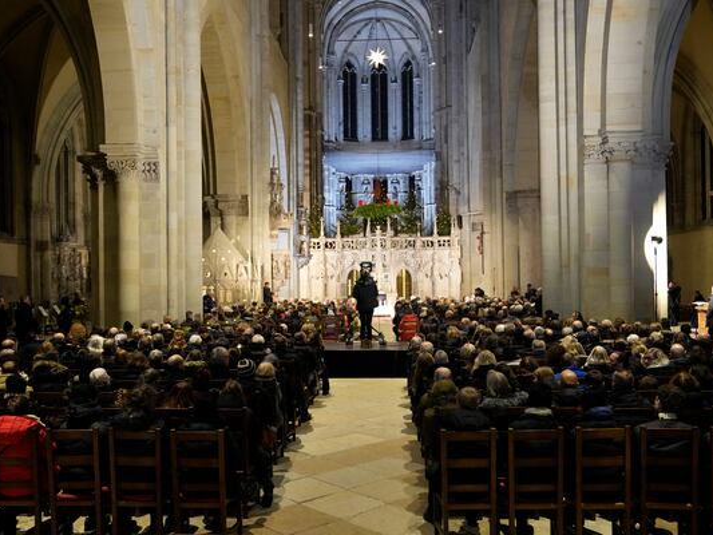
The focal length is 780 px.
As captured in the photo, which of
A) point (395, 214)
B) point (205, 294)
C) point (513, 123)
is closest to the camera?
point (205, 294)

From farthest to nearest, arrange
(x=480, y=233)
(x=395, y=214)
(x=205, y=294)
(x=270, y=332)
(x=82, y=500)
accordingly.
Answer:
(x=395, y=214) → (x=480, y=233) → (x=205, y=294) → (x=270, y=332) → (x=82, y=500)

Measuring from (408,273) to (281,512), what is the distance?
30.6 metres

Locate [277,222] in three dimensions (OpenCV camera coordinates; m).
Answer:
(-3.24, -1.84, 31.86)

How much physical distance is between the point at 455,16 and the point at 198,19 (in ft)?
85.4

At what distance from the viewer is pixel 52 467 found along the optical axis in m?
5.65

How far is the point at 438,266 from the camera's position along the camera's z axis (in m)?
36.4

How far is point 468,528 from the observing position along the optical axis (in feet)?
21.6

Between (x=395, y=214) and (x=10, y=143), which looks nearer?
(x=10, y=143)

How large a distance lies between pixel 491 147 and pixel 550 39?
11.3m

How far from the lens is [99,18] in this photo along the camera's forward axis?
1587 centimetres

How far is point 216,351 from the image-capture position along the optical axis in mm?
9524

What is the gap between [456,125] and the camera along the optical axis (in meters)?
41.2

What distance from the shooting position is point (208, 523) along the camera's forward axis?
22.4 feet

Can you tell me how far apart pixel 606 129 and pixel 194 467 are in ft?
40.9

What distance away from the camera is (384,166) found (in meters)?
58.9

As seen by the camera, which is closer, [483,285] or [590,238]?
[590,238]

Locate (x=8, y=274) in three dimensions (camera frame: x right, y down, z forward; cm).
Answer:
(-1223, 26, 2721)

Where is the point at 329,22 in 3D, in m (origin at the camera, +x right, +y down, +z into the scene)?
(-1.97, -18.08, 57.12)

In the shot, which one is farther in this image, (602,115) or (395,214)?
(395,214)

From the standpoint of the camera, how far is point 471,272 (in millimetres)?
34460

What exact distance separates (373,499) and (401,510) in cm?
39

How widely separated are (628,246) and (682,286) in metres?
16.5
